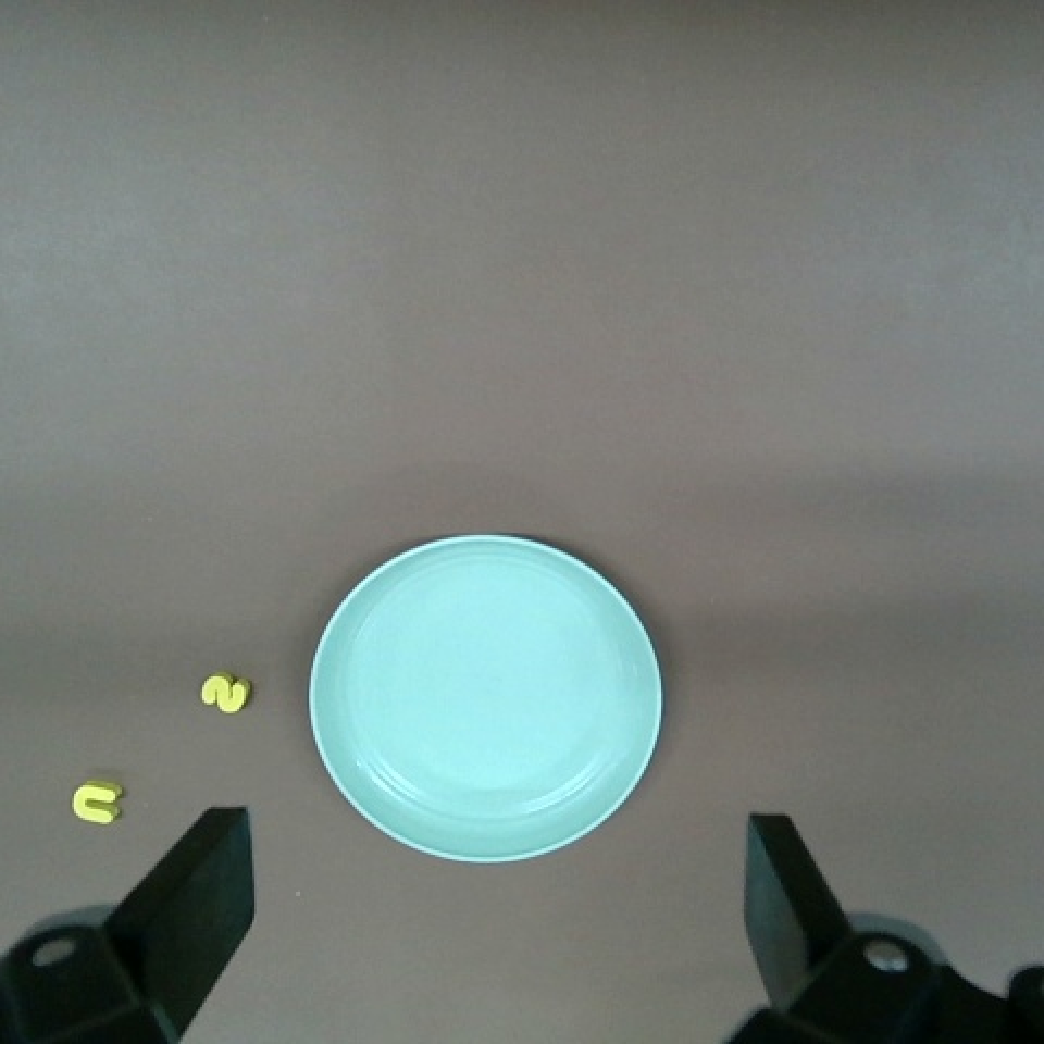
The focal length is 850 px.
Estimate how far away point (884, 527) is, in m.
0.48
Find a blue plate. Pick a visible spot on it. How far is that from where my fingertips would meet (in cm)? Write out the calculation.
Where the fingertips would meet: pixel (506, 831), depth: about 16.4 cm
Blue plate: pixel (486, 694), depth: about 49.7 cm
Ahead = object depth - fingertip depth = 49.7 - 16.4 = 33.3 cm
Right of the fingertips: about -3.4 cm
Down from the fingertips: about 4.0 cm
Total distance = sqrt(ahead^2 + right^2 + down^2) = sqrt(33.3^2 + (-3.4)^2 + 4.0^2) = 33.7 cm
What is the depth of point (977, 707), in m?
0.51
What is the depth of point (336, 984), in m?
0.54
